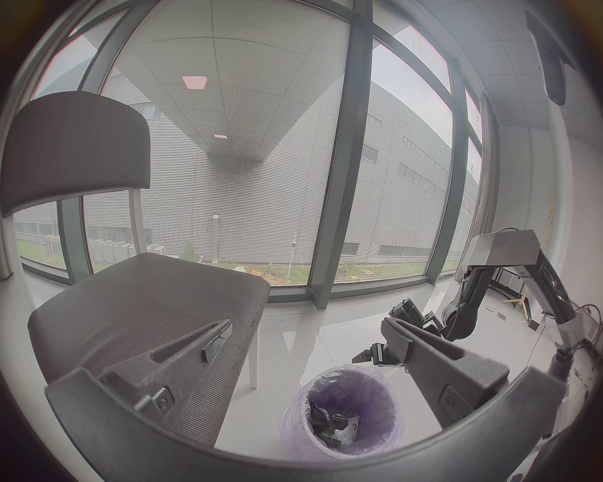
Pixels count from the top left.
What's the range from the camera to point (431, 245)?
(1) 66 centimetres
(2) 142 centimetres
2
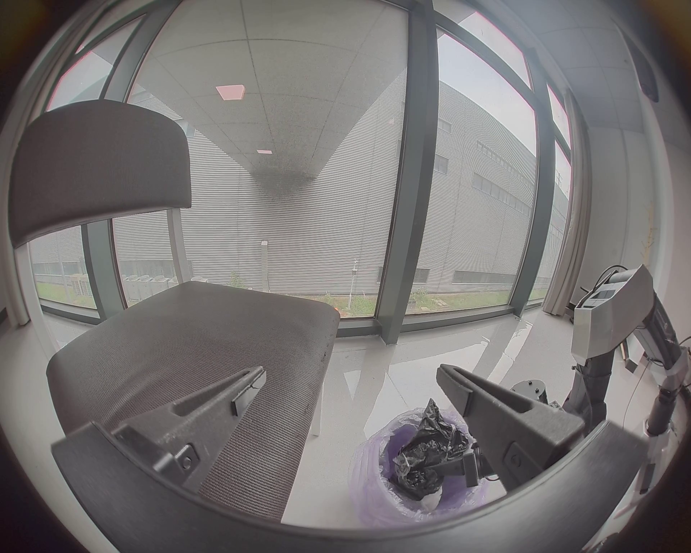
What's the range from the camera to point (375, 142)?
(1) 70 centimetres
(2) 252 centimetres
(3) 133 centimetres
1
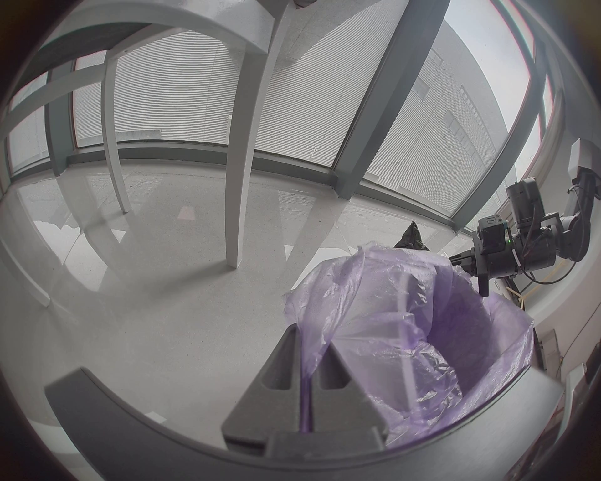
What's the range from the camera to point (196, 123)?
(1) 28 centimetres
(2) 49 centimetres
2
